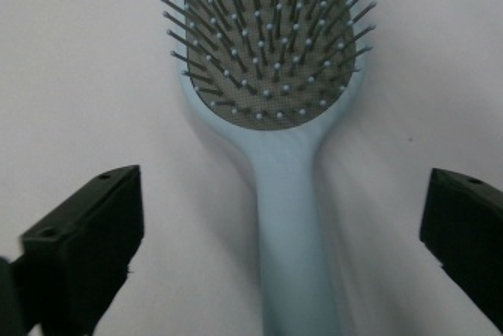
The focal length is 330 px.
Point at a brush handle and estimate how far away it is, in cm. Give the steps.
Position in the image: (300, 302)
Opposite edges: (261, 245), (323, 240)
Size in pixels = √((323 - 261)² + (245 - 240)²) = 62 px
Actual size ≈ 2.2 cm
Distance from the camera = focal length · actual size / size in pixels = 330 · 2.2 / 62 = 11.7 cm
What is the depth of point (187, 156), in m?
0.139
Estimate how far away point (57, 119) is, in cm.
14.7
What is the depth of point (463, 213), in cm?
7.4
